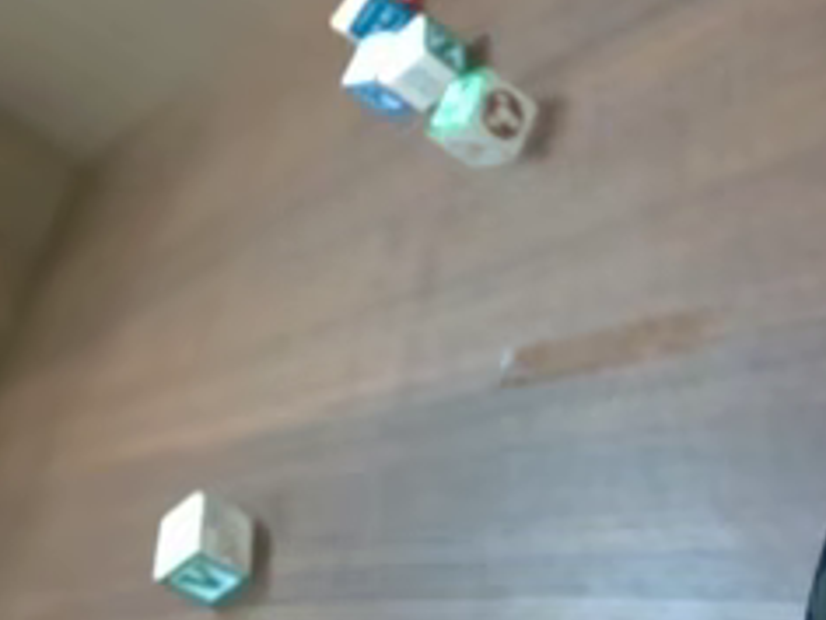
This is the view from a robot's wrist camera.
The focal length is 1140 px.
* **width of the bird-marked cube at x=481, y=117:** 4.1cm
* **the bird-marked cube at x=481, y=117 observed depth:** 48.3cm
